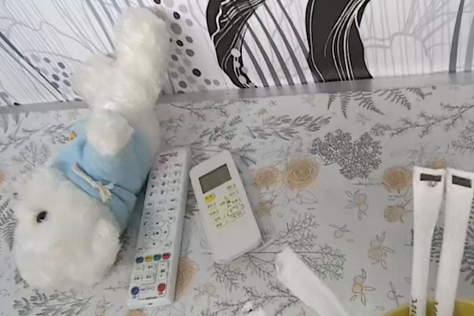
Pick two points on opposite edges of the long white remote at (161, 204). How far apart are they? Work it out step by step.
Actual size ~ 17.5 cm
Opposite edges: (150, 305), (168, 150)
Apparent size = sqrt((168 - 150)**2 + (305 - 150)**2) = 156 px
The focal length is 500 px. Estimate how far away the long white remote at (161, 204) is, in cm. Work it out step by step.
Distance = focal length * actual size / apparent size = 500 * 17.5 / 156 = 56.1 cm
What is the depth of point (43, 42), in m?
0.699
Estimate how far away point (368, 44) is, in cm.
58.7
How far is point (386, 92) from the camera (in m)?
0.576
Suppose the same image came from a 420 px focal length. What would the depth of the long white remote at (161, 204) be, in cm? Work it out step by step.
Distance = focal length * actual size / apparent size = 420 * 17.5 / 156 = 47.1 cm
